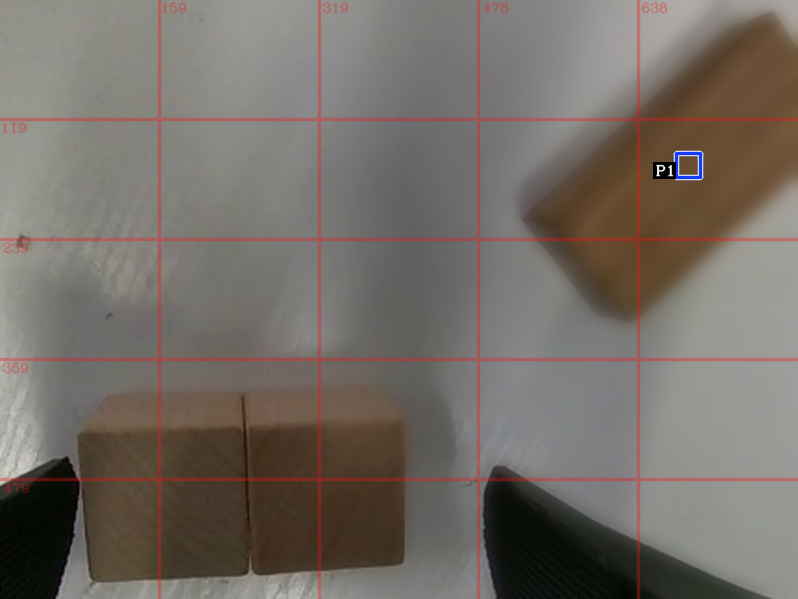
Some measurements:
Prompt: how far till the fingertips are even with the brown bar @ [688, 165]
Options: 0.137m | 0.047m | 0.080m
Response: 0.047m

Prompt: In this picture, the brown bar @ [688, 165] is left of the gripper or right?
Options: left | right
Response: right

